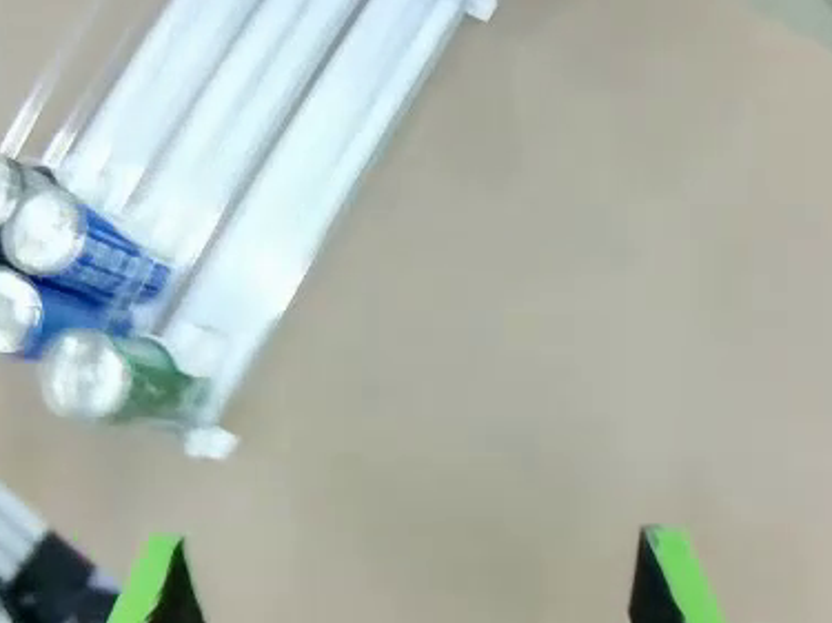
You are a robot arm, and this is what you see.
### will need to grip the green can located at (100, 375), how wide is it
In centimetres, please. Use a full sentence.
The true width of the green can located at (100, 375) is 4.7 cm.

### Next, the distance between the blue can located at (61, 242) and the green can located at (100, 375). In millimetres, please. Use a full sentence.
A string stretched from the blue can located at (61, 242) to the green can located at (100, 375) would measure 81 mm.

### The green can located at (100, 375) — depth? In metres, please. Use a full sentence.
From where the picture was taken, the green can located at (100, 375) is about 0.411 m away.

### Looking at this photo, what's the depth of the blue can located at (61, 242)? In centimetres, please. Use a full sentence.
The blue can located at (61, 242) has a depth from the camera of 42.5 cm.

